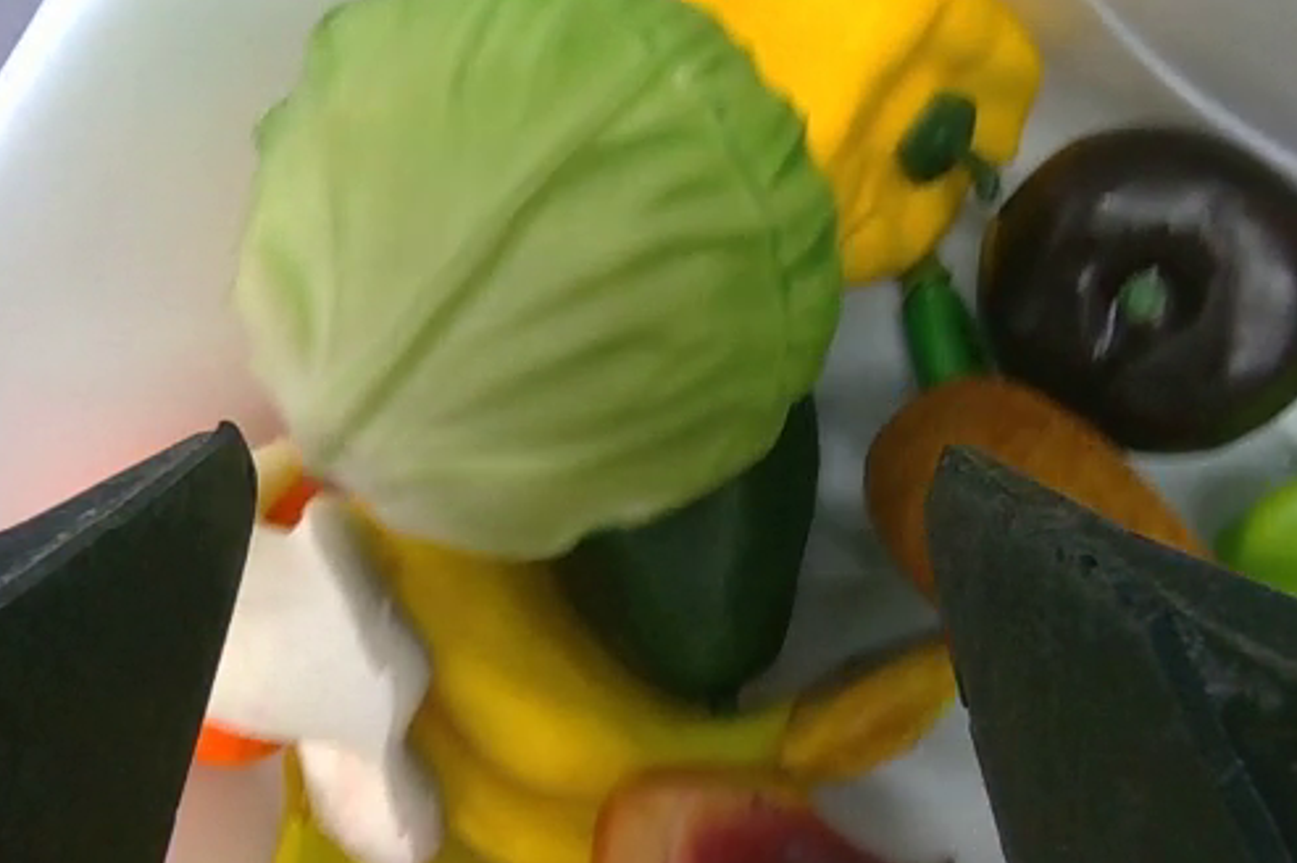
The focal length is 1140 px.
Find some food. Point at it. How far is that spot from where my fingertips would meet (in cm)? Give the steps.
Where the fingertips would meet: pixel (582, 473), depth: about 14.9 cm
Food: pixel (1164, 259), depth: about 19.1 cm
Ahead = object depth - fingertip depth = 19.1 - 14.9 = 4.2 cm
Right of the fingertips: about 9.8 cm
Down from the fingertips: about -3.1 cm
Straight-line distance = sqrt(ahead^2 + right^2 + down^2) = sqrt(4.2^2 + 9.8^2 + (-3.1)^2) = 11.1 cm
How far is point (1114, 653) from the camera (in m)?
0.094
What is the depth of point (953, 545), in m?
0.137
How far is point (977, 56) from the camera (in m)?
0.215
